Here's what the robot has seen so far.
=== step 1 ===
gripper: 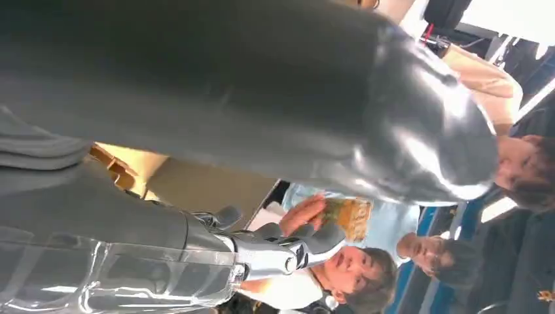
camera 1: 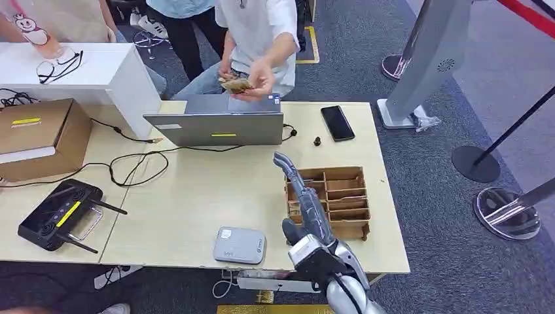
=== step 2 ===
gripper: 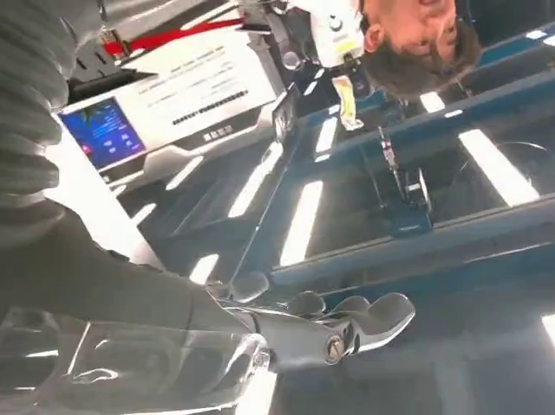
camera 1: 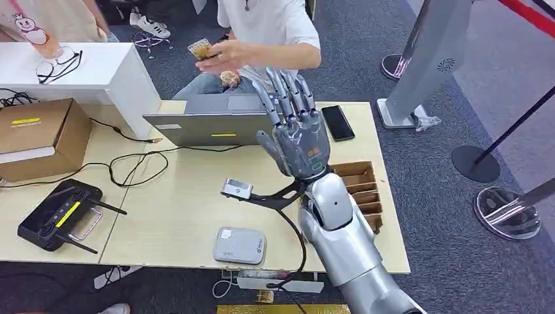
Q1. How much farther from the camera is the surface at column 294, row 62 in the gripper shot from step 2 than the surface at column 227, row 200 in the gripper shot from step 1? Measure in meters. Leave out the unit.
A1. 1.674

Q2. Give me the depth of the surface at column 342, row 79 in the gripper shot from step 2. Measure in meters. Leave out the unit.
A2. 1.928

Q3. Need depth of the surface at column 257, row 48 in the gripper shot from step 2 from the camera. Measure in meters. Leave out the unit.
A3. 6.949

